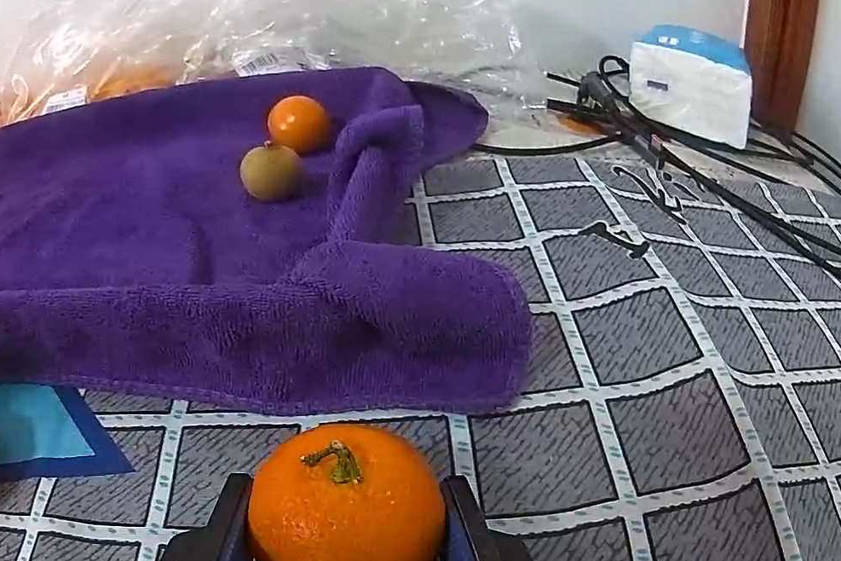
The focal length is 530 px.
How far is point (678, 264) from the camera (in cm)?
18.0
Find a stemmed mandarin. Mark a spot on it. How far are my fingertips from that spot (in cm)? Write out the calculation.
Where the fingertips would meet: pixel (351, 499), depth ≈ 12.9 cm
Stemmed mandarin: pixel (348, 526), depth ≈ 9.2 cm
Ahead = object depth - fingertip depth = 9.2 - 12.9 = -3.7 cm
Right of the fingertips ≈ -0.1 cm
Down from the fingertips ≈ -0.5 cm
Distance = √(ahead² + right² + down²) = √((-3.7)² + (-0.1)² + (-0.5)²) = 3.7 cm
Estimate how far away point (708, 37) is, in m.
0.287
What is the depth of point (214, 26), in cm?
34.4
